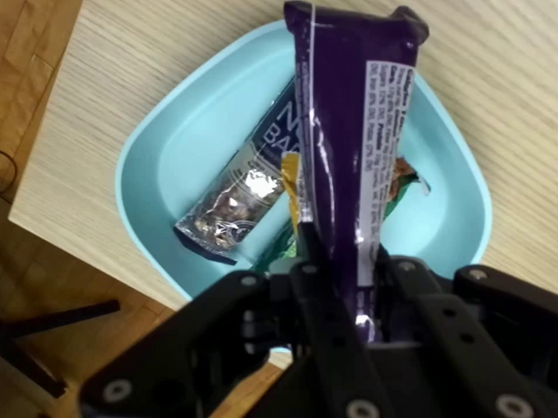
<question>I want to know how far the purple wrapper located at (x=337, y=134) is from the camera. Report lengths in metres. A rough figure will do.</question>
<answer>The purple wrapper located at (x=337, y=134) sits about 0.12 metres away.</answer>
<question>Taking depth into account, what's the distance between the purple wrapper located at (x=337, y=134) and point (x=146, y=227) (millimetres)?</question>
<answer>Straight line: 169 millimetres.</answer>
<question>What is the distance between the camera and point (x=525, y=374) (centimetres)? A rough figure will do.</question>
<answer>That's 11 centimetres.</answer>
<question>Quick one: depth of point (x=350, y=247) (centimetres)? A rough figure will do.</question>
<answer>Close to 13 centimetres.</answer>
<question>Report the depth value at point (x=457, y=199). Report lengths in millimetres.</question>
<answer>Estimated at 246 millimetres.</answer>
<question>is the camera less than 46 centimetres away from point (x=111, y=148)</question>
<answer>yes</answer>
